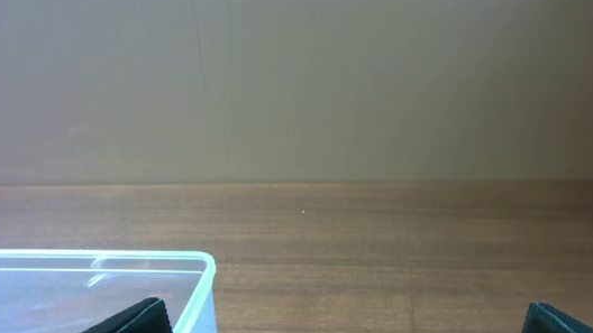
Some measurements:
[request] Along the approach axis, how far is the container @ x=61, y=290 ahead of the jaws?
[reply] 6.3 in.
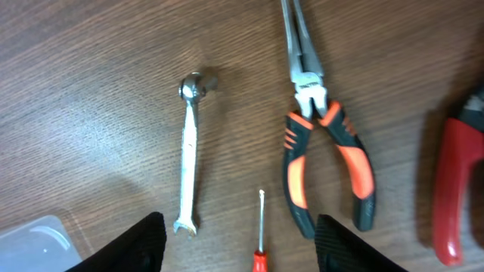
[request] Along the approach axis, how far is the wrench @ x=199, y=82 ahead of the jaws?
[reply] 2.9 in.
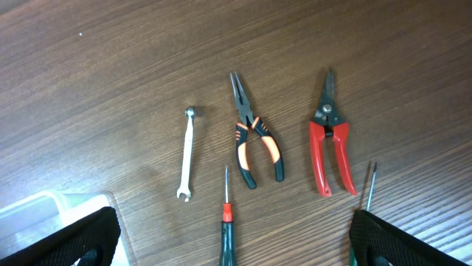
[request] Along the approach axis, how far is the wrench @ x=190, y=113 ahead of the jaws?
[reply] 9.0 in.
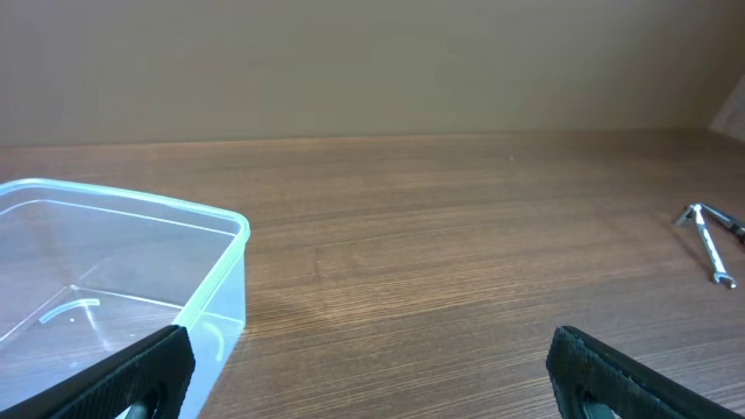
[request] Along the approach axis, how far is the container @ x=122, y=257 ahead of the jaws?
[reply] 6.8 in.
